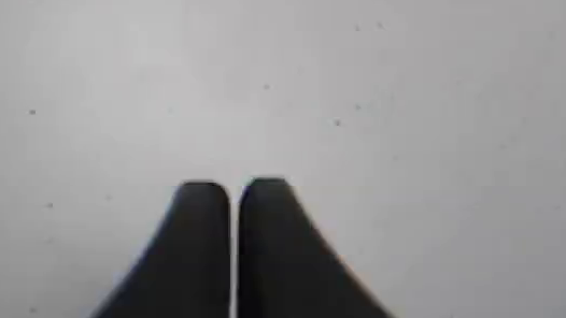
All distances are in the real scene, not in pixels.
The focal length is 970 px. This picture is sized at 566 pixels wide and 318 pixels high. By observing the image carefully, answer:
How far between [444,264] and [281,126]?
0.037m

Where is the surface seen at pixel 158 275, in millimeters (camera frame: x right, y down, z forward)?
(-12, 11, 93)

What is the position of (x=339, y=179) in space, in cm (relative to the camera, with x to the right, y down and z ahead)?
(1.0, 0.4, 17.7)

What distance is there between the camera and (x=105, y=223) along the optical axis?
0.551 feet

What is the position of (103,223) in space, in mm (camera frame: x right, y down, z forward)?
(-31, 11, 168)

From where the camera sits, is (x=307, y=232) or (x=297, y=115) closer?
(x=307, y=232)

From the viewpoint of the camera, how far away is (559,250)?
0.182 m

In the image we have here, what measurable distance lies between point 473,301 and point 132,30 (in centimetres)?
7.7

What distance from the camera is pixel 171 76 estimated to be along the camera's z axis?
17.4 centimetres

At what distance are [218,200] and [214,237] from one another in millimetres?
13

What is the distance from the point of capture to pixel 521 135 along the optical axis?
18.4 cm

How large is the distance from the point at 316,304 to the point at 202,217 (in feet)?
0.072

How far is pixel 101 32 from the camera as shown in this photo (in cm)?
17.3

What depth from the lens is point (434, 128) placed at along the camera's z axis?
181 millimetres

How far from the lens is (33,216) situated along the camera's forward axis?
166mm

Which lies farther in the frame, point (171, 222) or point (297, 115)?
point (297, 115)

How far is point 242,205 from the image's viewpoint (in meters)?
0.111

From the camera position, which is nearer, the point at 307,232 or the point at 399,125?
the point at 307,232

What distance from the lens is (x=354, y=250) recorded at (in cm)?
17.5

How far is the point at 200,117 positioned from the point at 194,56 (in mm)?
11

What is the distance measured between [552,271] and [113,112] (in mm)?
83
